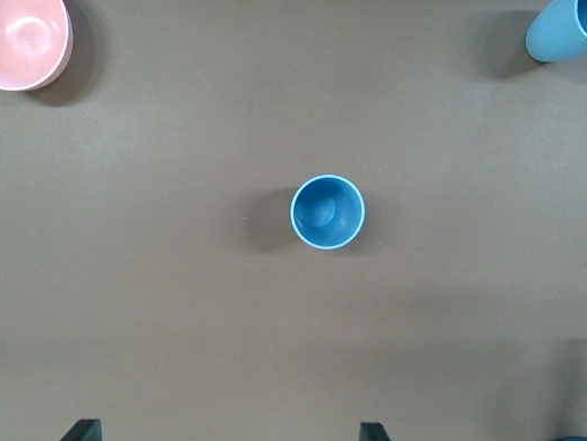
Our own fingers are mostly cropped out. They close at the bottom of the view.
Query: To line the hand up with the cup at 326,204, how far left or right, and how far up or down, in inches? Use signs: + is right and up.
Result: (3.7, 4.0)
